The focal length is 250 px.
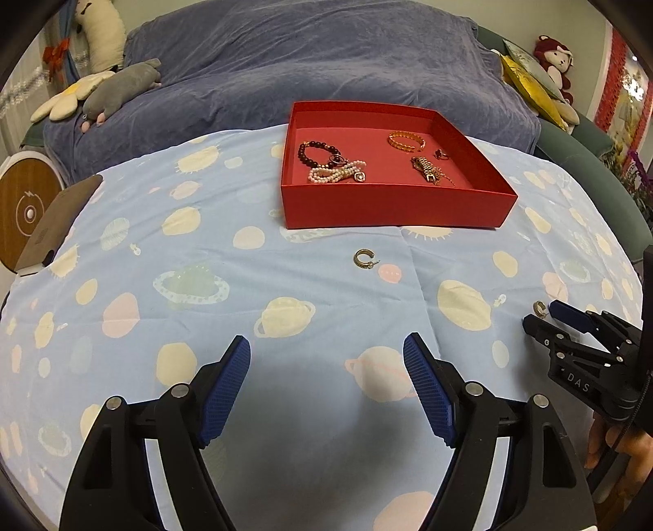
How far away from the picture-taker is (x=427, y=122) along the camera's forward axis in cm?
35.2

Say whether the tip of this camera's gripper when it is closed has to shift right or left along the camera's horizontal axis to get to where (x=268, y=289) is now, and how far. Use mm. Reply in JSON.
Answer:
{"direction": "left", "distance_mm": 45}

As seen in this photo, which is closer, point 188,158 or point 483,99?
point 188,158

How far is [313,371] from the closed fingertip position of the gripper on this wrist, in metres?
0.038

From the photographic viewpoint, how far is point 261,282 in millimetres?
193

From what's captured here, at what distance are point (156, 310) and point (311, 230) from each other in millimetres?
154

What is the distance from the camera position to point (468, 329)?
0.573 ft

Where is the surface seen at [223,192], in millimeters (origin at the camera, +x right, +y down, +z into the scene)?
(-118, -93, 259)

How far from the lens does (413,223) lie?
233 mm

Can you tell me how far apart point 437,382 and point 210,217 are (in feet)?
0.799

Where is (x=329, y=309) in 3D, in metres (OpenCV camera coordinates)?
(0.001, 0.025, 0.183)

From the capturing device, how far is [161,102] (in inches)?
22.84

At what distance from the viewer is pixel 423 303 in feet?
0.618

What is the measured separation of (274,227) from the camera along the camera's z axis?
0.750 ft

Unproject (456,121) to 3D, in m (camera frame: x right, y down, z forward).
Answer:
(0.478, -0.573, 0.728)

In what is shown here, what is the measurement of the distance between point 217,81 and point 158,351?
970 millimetres

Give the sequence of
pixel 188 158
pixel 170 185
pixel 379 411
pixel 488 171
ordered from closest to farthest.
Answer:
pixel 379 411 < pixel 488 171 < pixel 170 185 < pixel 188 158

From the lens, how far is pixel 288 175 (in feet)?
0.811

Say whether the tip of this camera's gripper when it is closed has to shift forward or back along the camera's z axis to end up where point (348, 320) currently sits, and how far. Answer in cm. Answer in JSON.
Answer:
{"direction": "forward", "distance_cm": 4.8}

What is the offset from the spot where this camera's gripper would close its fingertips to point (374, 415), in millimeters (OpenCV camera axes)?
(29, 53, 8)

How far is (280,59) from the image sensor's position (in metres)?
0.767

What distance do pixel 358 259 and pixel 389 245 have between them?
0.115 ft

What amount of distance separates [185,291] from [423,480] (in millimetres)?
224

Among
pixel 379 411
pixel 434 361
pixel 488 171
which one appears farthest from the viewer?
pixel 488 171

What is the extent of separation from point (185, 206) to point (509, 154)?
586 mm

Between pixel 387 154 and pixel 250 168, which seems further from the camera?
pixel 387 154

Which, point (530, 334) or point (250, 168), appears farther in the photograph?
point (250, 168)
